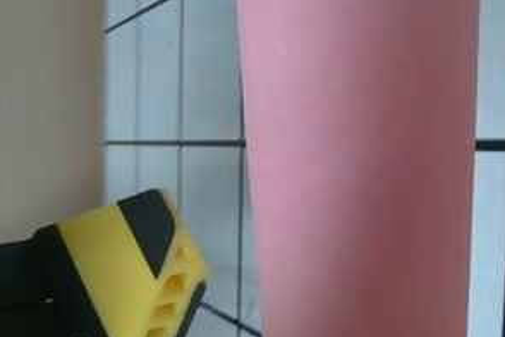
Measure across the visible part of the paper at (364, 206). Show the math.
Actual span ≈ 2.0 cm
Edge pixels: (251, 206), (471, 206)
Span in pixels = 471 - 251 = 220 px
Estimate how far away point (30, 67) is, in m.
0.618
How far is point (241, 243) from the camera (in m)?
0.374
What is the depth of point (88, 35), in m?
0.638
